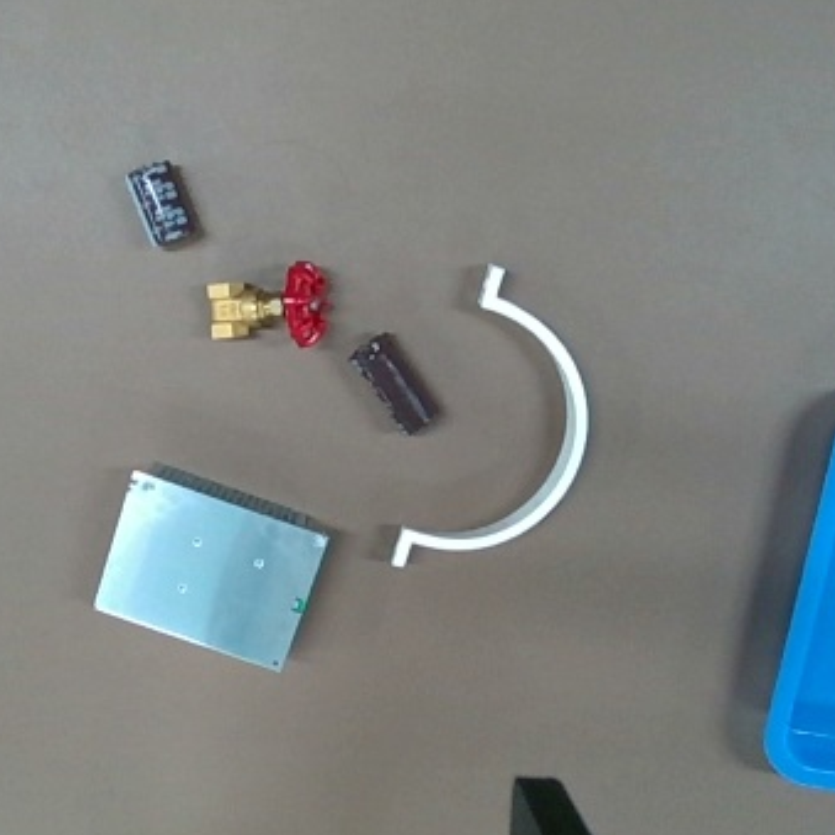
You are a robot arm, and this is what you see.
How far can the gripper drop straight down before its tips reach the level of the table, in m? 0.471
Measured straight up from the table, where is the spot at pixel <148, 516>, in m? 0.038
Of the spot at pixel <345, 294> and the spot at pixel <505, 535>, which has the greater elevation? spot at pixel <505, 535>
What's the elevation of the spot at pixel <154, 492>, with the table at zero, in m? 0.037
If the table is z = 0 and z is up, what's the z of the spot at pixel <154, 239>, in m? 0.021
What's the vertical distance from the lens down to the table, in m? 0.617
